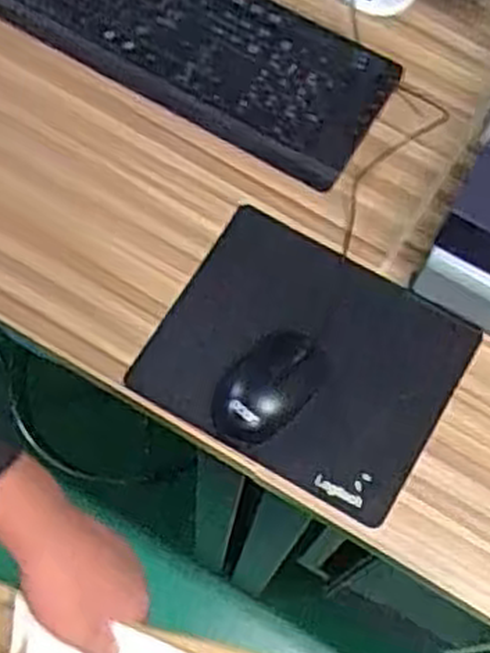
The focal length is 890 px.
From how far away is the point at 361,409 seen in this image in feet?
2.535

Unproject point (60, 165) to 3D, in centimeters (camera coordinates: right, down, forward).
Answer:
(-16.2, -13.9, 80.3)

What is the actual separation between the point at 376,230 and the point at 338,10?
0.236 meters

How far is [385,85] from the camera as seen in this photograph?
0.841m

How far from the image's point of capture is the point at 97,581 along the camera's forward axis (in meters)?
0.523

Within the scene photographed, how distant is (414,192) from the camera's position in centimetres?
81.3

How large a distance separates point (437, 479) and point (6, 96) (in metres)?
0.511

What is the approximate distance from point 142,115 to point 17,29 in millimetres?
146

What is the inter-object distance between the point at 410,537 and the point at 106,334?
11.74 inches

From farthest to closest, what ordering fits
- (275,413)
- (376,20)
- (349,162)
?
(376,20), (349,162), (275,413)

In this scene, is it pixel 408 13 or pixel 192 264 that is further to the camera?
pixel 408 13

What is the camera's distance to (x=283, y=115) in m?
0.818

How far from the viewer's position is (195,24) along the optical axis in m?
0.849

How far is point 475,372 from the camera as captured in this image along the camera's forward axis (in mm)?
752

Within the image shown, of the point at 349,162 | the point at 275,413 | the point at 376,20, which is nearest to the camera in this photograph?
the point at 275,413

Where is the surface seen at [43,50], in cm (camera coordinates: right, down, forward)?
(-18.4, -25.0, 85.1)

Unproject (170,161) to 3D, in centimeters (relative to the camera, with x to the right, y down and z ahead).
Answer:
(-6.7, -14.5, 81.5)

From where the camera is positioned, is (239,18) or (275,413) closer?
(275,413)

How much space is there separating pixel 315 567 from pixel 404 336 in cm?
47.3

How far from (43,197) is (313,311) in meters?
0.253

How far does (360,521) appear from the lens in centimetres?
69.1

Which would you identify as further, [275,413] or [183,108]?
[183,108]

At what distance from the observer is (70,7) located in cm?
85.0
